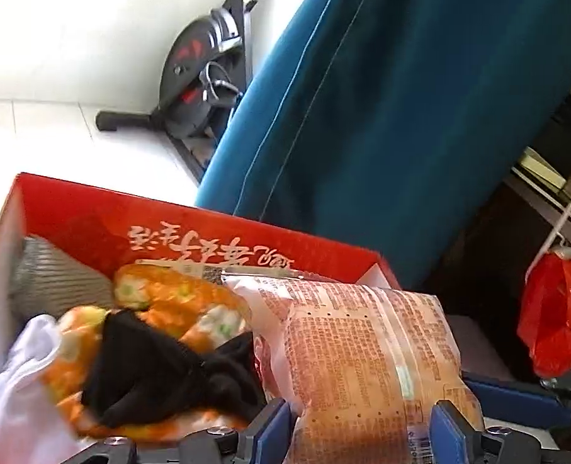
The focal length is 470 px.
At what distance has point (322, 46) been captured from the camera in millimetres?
386

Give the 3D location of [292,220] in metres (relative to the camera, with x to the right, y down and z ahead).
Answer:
(0.007, -0.012, 0.498)

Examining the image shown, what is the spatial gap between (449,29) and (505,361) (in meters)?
0.47

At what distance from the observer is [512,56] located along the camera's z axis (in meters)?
0.40

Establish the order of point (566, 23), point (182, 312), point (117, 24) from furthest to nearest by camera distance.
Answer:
point (117, 24) > point (566, 23) > point (182, 312)

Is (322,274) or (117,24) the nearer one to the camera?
(322,274)

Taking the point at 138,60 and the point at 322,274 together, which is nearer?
the point at 322,274

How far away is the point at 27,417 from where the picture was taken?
161 mm

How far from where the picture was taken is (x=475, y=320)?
2.209ft

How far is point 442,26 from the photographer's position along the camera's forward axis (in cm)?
39.2

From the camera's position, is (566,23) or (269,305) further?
(566,23)

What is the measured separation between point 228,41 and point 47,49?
0.75 meters

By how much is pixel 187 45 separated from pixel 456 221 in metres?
1.44

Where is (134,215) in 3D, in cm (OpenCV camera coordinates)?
(-10.6, -1.4, 31.9)

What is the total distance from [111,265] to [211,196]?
0.21m

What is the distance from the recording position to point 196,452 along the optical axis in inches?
3.61

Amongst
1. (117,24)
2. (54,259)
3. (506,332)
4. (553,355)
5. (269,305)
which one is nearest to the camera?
(269,305)

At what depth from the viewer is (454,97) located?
430 mm

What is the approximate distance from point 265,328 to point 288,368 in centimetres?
1.8

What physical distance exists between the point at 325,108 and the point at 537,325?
0.993 feet

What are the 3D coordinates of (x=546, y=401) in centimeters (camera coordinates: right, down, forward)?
(10.5, 6.7, 16.1)

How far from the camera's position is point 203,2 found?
178.0 cm

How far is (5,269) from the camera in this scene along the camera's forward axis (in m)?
0.24
